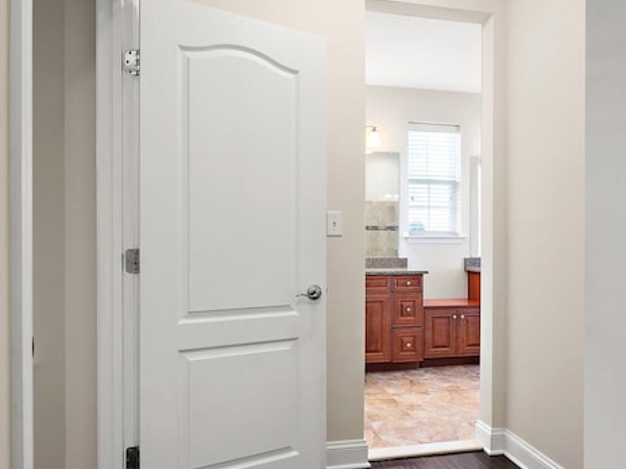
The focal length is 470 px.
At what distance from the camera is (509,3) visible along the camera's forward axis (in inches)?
101

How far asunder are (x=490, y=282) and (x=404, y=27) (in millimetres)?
2171

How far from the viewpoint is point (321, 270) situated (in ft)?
6.93

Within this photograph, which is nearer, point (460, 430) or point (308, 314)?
point (308, 314)

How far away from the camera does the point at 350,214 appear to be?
2.41 metres

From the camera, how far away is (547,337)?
2.18 meters

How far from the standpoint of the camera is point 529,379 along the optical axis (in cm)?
232

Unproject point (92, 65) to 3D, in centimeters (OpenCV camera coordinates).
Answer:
(-85, -65, 191)

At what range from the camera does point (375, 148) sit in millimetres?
4907

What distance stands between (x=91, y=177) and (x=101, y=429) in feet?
3.11

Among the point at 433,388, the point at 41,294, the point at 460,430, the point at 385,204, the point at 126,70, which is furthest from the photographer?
the point at 385,204

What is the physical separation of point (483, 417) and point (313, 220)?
1525 mm

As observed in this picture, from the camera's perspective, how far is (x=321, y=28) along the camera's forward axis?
2394 mm

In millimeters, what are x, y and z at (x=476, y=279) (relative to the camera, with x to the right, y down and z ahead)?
(1695, 468, 4797)

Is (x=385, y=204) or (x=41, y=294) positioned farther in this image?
(x=385, y=204)

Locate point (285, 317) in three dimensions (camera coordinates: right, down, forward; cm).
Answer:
(-12, 36, 203)

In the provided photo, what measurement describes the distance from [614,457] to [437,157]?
4.44m

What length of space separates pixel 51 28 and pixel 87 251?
0.99 meters

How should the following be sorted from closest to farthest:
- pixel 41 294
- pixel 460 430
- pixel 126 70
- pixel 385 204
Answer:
pixel 126 70 → pixel 41 294 → pixel 460 430 → pixel 385 204

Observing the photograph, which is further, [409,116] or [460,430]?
[409,116]

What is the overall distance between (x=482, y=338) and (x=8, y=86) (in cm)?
252

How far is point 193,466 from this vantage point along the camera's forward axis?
1.81 meters

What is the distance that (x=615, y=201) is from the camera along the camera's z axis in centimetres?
94
